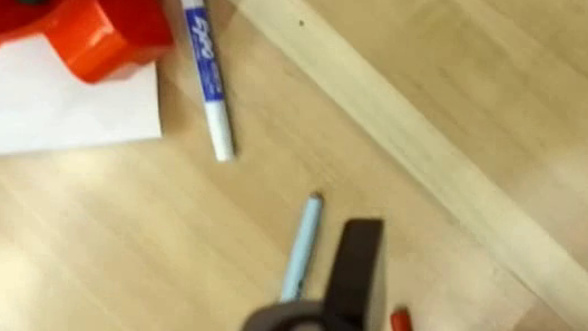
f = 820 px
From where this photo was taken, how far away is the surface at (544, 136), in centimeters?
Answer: 39.2
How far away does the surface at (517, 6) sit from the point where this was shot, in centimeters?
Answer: 38.8
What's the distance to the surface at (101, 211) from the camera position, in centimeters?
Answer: 47.0
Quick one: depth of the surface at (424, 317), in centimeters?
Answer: 42.4
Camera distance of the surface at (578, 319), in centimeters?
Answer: 40.0
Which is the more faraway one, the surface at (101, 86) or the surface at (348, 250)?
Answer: surface at (101, 86)
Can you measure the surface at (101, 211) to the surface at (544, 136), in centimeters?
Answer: 24.0
